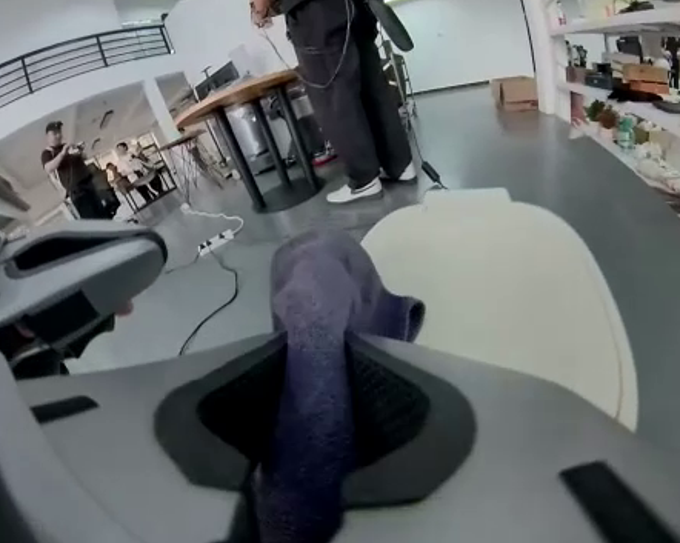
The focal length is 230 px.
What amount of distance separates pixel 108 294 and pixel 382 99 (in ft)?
3.939

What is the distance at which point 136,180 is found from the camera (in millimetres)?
3337

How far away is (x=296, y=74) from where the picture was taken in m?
0.886

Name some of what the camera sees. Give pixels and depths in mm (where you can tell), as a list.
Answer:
- cloth (320, 325): 103 mm
- bin (513, 294)

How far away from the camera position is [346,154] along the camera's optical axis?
39.24 inches

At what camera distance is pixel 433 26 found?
9.681 ft

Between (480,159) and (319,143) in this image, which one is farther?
(319,143)

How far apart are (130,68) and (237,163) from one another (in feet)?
15.431

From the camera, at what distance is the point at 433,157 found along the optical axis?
1368 millimetres

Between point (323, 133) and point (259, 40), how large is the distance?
3327 millimetres

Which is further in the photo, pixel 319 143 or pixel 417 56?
pixel 417 56

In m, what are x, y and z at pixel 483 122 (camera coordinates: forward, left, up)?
(1.645, -1.338, 1.253)

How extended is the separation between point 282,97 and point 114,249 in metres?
1.443

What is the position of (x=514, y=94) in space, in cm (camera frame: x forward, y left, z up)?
(156.0, -176.3, 157.4)

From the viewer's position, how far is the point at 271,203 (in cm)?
153.0

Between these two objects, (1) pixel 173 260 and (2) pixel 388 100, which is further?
(1) pixel 173 260

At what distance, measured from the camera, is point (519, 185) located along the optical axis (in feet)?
2.931

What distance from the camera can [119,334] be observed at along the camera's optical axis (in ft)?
2.751
